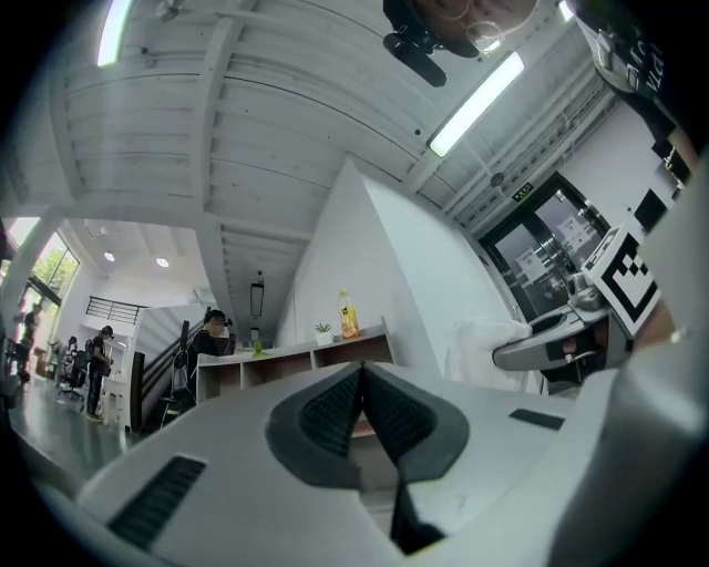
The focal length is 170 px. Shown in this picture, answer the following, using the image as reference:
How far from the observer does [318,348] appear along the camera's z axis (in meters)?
0.516

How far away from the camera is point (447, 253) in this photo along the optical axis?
1122 millimetres

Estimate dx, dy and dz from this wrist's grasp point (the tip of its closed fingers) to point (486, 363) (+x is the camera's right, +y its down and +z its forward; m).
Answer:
(0.122, 0.031, 0.025)

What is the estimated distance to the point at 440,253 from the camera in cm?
103.0

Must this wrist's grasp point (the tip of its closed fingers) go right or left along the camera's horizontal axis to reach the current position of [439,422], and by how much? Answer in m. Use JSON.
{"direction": "right", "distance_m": 0.019}

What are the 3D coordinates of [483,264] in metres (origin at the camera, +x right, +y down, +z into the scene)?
(1.884, -0.251, 2.176)

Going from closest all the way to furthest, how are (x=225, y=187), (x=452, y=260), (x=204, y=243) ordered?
(x=452, y=260) → (x=225, y=187) → (x=204, y=243)

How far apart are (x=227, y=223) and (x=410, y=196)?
1.928m

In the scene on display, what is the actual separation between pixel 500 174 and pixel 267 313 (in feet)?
15.751

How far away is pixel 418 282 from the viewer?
26.43 inches

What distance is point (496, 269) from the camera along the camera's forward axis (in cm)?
225.3

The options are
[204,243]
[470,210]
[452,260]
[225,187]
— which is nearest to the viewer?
[452,260]

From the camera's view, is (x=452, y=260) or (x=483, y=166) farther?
(x=483, y=166)

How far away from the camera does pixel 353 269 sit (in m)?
1.011

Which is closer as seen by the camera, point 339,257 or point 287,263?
point 339,257

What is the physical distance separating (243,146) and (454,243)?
6.935 feet

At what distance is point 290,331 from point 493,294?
2.743 meters

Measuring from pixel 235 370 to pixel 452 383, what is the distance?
879mm

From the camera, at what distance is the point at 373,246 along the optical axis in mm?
861

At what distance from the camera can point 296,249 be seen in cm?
227.6

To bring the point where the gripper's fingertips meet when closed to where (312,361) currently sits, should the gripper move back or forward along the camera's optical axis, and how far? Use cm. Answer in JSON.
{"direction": "forward", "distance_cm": 38.7}

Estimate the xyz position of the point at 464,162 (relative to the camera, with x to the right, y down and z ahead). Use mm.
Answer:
(1266, -1418, 1547)

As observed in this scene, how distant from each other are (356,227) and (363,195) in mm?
218

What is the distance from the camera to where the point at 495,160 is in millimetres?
1364

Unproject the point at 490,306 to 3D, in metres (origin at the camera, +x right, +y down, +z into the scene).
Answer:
(1.004, 0.195, 1.077)

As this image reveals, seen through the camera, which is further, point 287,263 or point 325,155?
point 287,263

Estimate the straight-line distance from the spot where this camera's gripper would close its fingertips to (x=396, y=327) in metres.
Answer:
0.584
